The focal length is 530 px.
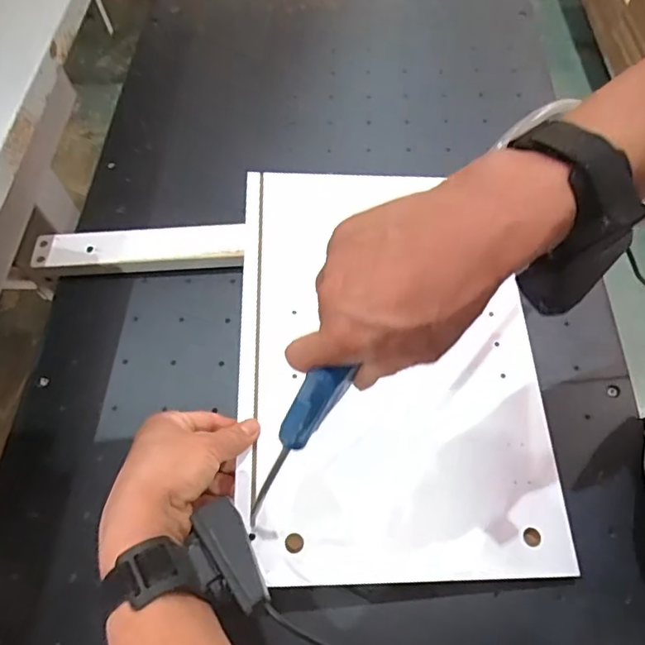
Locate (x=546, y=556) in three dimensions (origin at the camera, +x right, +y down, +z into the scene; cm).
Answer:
(17.8, 18.7, 42.6)

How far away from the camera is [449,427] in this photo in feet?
1.53

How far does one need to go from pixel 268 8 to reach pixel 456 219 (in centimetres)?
76.3

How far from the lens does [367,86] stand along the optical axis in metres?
0.74

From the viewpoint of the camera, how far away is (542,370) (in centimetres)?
51.8

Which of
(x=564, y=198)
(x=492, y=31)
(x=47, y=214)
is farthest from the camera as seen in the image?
(x=47, y=214)

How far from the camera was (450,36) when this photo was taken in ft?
2.58

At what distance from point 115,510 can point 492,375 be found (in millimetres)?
335

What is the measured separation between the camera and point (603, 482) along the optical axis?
0.46 meters

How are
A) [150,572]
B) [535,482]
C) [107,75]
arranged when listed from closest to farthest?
[150,572] < [535,482] < [107,75]

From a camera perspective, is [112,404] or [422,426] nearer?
[422,426]

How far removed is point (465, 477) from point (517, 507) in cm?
4.7

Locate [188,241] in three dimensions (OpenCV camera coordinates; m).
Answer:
(-0.149, -0.091, 0.595)

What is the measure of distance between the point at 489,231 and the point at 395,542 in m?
0.28

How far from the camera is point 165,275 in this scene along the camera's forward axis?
0.60 m

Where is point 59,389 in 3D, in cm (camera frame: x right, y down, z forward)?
(-26.8, 6.9, 54.5)

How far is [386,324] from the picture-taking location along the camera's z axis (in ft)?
0.92

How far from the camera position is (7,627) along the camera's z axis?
1.435 feet

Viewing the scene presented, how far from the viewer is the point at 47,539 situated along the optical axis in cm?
47.1

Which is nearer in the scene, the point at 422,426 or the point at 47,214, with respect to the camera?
the point at 422,426

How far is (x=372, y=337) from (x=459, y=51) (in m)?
0.64

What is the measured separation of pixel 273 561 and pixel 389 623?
0.11m

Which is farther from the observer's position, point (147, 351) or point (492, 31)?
point (492, 31)
